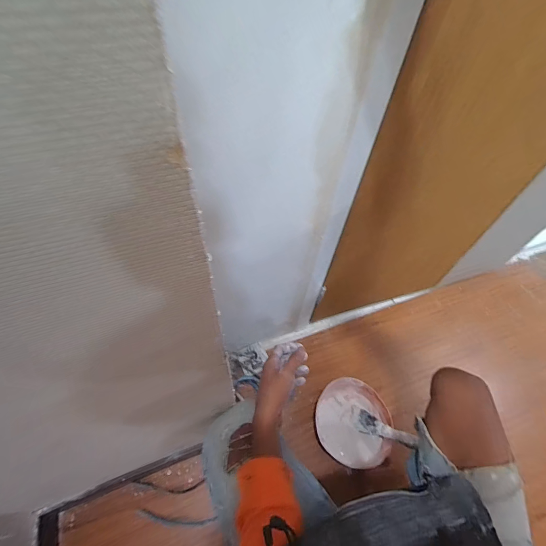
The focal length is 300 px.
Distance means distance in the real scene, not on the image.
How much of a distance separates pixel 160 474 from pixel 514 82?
108.2cm

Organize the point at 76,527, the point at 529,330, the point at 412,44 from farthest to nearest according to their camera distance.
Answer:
1. the point at 529,330
2. the point at 76,527
3. the point at 412,44

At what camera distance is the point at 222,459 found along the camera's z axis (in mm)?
482

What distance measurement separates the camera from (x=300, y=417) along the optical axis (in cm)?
82.5

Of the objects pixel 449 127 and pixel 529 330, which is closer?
pixel 449 127

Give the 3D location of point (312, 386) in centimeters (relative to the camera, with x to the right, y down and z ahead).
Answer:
(11.3, 32.5, 88.2)

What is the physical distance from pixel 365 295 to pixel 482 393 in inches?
18.68

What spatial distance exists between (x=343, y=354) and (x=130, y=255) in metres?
0.874

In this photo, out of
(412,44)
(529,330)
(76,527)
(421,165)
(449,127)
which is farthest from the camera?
(529,330)

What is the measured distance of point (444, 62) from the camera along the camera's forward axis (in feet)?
1.350

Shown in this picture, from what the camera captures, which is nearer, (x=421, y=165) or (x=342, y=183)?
(x=342, y=183)

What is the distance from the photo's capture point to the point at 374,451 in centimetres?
81.4

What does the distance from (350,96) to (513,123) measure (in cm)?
39.4

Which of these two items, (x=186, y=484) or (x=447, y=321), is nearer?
(x=186, y=484)

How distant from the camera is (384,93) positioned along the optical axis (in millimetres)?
415

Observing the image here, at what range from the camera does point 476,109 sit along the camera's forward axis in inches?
20.59

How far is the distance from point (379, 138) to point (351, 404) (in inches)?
28.12

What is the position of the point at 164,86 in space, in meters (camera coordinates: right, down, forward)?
(-0.040, -0.069, 0.109)

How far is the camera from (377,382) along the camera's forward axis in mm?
916

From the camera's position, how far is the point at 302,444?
789 mm

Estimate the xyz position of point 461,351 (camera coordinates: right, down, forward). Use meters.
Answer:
(0.625, 0.260, 1.026)

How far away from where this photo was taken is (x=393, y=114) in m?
0.446

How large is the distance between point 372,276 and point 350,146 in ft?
1.887
